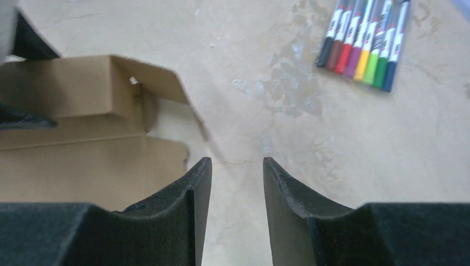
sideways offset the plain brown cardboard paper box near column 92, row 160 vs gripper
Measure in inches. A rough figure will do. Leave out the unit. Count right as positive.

-6

